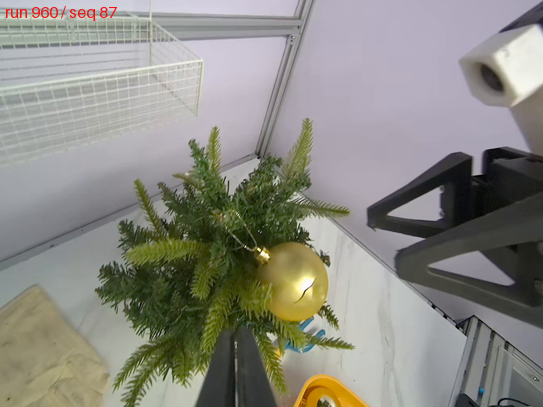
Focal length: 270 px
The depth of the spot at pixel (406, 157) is 68.8cm.
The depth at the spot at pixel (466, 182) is 21.7cm.
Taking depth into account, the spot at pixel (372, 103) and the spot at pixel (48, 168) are 71.8cm apart.
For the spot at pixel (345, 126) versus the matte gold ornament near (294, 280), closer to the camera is the matte gold ornament near (294, 280).
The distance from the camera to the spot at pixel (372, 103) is 68.7cm.
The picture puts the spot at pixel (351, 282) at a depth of 69.3cm.
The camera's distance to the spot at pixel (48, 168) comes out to 44.6cm.
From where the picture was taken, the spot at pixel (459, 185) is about 21.7cm away.
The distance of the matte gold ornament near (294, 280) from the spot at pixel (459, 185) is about 14.0cm.
